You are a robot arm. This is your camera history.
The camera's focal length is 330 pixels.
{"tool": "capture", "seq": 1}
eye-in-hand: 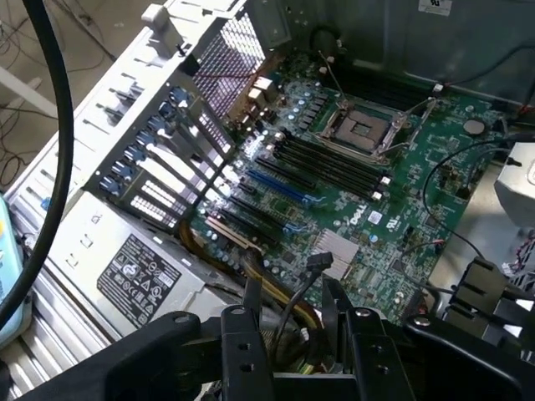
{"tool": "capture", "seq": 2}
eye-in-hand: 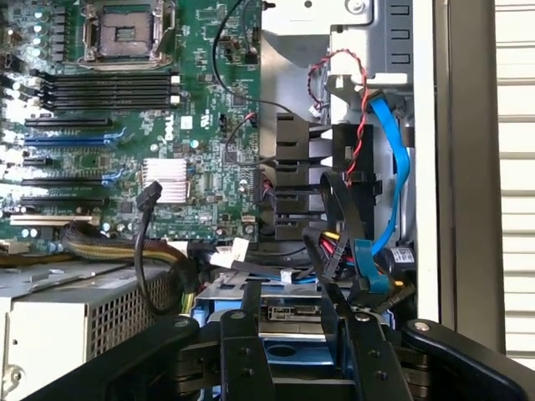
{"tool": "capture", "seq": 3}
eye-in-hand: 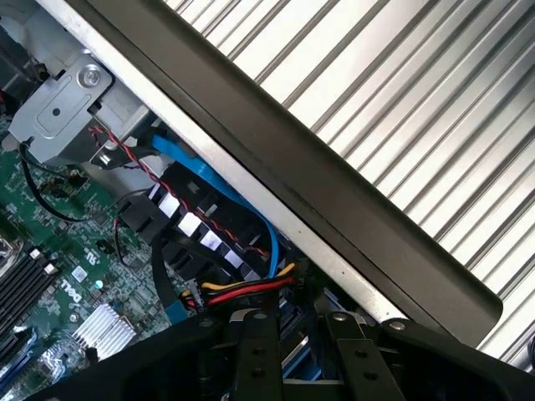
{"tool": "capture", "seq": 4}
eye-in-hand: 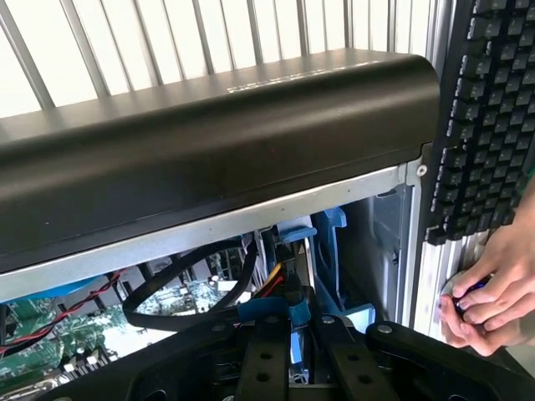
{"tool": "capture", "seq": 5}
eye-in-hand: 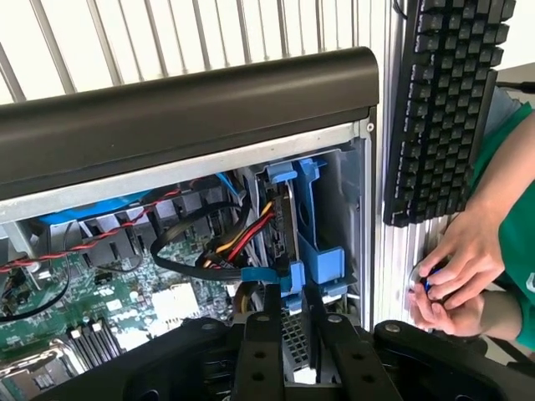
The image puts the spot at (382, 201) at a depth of 44.7 cm.
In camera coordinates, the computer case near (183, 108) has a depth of 15.7 cm.
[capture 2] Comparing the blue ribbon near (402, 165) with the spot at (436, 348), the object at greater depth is the blue ribbon near (402, 165).
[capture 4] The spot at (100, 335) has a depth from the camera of 31.7 cm.
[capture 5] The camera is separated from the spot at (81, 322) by 34.8 cm.
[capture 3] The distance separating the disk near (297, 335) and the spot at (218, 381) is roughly 8.3 cm.
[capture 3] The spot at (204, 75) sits 16.9 cm from the camera.
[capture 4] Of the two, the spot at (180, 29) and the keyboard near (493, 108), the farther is the keyboard near (493, 108).
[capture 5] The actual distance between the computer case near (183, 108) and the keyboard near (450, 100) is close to 33.7 cm.
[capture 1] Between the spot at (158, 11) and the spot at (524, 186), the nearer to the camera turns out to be the spot at (524, 186).
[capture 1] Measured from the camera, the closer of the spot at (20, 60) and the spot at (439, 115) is the spot at (439, 115).
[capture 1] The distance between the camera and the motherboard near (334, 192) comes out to 39.2 cm.
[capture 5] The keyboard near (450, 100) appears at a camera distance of 37.2 cm.
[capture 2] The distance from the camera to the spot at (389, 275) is 19.8 cm.
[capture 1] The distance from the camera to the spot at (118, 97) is 57.3 cm.
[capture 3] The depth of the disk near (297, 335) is 17.5 cm.
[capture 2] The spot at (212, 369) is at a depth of 9.8 cm.
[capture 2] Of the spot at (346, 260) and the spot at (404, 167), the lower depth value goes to the spot at (346, 260).
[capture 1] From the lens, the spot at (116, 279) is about 25.8 cm away.
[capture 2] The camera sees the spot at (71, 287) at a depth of 22.2 cm.
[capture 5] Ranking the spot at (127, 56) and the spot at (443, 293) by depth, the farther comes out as the spot at (443, 293).
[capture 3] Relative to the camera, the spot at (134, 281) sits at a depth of 31.8 cm.
